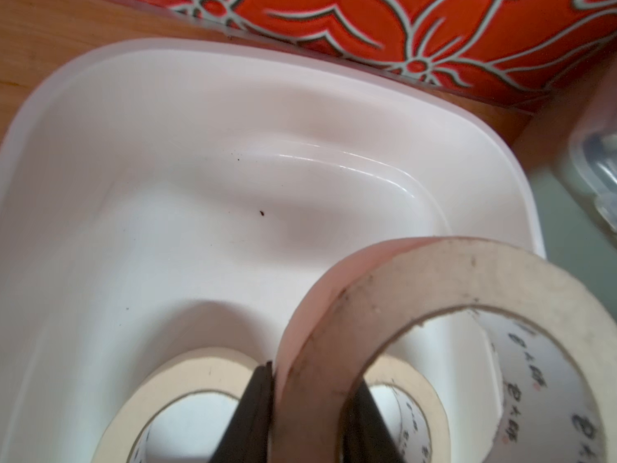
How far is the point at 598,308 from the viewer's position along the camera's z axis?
0.250 feet

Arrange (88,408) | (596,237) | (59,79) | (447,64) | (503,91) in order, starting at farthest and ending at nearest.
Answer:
(503,91) > (447,64) > (596,237) > (88,408) > (59,79)

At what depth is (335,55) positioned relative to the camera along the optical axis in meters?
0.31

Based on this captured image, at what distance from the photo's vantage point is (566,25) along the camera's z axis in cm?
27.2

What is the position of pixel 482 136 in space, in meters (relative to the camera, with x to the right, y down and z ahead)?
(0.129, -0.067, 0.208)

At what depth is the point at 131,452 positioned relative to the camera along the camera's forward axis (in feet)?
0.53

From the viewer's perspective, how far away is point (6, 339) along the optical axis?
0.13m

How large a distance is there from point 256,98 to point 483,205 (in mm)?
200

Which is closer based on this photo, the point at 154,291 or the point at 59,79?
the point at 59,79

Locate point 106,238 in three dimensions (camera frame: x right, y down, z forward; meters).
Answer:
(-0.145, 0.005, 0.196)

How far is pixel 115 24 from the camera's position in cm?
24.4

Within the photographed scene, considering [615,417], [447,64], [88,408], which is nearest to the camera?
[615,417]

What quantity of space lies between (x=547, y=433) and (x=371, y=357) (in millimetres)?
67

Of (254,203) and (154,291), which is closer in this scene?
(154,291)

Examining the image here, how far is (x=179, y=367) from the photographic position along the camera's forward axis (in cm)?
17.5

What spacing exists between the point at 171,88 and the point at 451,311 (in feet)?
0.65

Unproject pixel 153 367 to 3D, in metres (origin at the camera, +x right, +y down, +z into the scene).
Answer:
(-0.112, 0.091, 0.200)

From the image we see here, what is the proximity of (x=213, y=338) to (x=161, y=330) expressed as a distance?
38 mm

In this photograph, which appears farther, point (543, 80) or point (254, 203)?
point (543, 80)

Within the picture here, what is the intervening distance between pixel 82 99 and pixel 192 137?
0.261ft

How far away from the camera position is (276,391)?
6.9cm

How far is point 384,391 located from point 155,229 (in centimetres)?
22.6

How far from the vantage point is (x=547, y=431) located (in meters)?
0.09
